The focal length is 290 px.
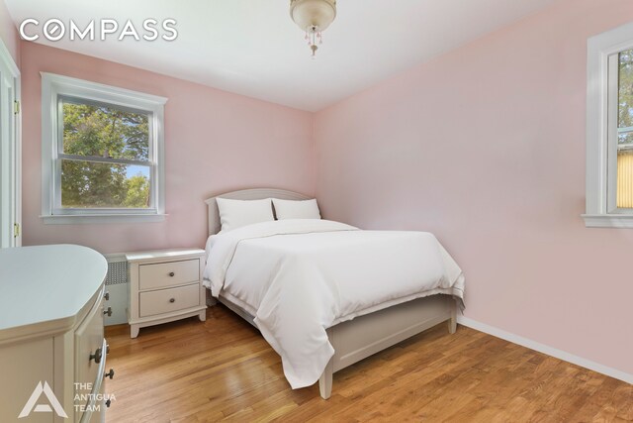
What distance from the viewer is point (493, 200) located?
2.26m

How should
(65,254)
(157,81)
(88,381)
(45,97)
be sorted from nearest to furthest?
(88,381) < (65,254) < (45,97) < (157,81)

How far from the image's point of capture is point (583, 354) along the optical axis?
184cm

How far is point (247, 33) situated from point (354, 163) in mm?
1765

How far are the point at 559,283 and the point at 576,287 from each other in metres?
0.09

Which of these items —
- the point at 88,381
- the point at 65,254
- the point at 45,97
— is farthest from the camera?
the point at 45,97

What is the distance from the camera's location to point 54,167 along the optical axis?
239 centimetres

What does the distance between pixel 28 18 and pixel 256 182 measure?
2205 mm

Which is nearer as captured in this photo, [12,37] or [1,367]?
[1,367]

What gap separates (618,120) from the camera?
1.76 metres

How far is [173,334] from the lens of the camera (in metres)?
2.33

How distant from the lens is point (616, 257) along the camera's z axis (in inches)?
67.8

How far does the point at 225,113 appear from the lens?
3.26m

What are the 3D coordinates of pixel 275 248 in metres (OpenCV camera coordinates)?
(-0.26, 0.23, 1.84)

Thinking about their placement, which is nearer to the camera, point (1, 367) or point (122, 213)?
point (1, 367)

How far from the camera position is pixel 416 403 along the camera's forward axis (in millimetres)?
1491

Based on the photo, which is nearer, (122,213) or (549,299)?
(549,299)

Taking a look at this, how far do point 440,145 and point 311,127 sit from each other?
1.99 meters

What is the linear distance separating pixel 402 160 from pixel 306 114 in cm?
170

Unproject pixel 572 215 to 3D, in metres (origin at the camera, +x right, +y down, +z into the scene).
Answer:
(1.65, 0.03, 1.88)

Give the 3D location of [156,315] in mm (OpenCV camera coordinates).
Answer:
(-1284, 835, 2338)

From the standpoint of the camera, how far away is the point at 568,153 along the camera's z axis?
6.20 feet

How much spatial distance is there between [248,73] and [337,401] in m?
2.84
